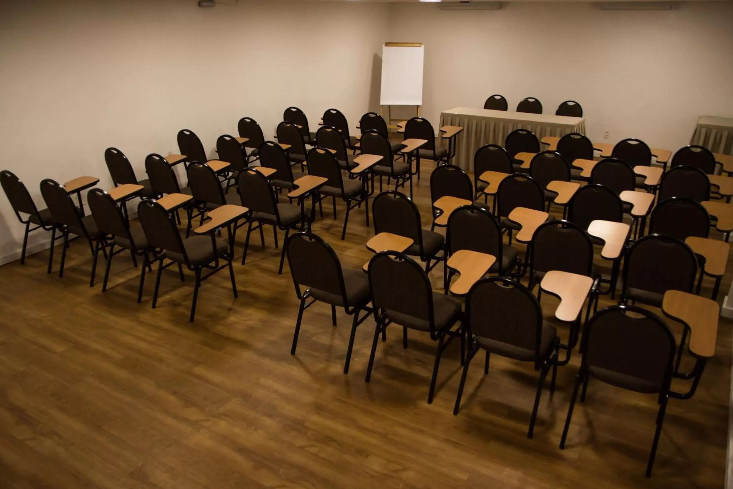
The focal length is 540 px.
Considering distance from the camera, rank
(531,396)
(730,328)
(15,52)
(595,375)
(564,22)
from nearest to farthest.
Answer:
(595,375) < (531,396) < (730,328) < (15,52) < (564,22)

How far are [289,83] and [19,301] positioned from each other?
6.21 meters

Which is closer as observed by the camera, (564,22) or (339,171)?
(339,171)

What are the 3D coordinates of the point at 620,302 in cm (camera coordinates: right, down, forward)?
(170, 39, 360)

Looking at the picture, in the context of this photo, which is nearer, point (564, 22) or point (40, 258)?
point (40, 258)

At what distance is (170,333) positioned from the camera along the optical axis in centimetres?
502

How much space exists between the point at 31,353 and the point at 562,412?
447 centimetres

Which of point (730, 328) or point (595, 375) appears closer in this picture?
point (595, 375)

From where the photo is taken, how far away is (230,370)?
4.49m

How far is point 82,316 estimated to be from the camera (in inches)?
208

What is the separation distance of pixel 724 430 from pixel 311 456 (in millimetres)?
2892

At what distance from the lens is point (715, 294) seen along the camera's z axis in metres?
4.08

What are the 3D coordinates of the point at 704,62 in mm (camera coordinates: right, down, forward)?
(5855, -3156, 9300)

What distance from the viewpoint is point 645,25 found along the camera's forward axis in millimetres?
9580

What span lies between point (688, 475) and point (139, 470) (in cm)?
354

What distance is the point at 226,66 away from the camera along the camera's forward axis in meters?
8.89

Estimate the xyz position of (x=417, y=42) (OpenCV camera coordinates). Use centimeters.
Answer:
(111, -444, 1179)

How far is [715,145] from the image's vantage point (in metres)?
8.75

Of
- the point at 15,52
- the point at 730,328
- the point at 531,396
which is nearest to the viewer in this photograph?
the point at 531,396

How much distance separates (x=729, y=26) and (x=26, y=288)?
11.1 metres

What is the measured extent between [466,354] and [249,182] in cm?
296

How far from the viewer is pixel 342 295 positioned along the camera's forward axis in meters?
4.25

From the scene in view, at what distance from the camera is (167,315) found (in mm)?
5294
